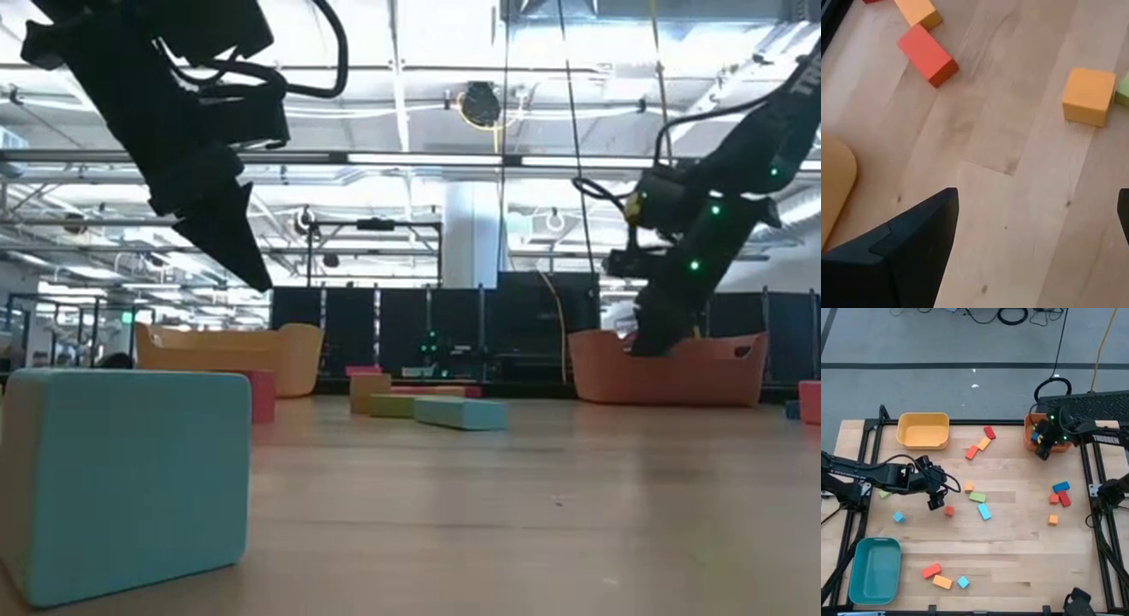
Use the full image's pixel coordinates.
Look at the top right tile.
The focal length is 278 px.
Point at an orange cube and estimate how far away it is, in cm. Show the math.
Location: (1089, 97)
Endpoints: (1082, 123), (1094, 69)
Size in pixels = sqrt((1094 - 1082)^2 + (123 - 69)^2) = 55 px
Actual size: about 3.9 cm
Depth = focal length * actual size / size in pixels = 278 * 3.9 / 55 = 19.7 cm
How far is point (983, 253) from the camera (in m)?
0.201
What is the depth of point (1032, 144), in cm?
21.5
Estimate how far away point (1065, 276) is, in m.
0.184
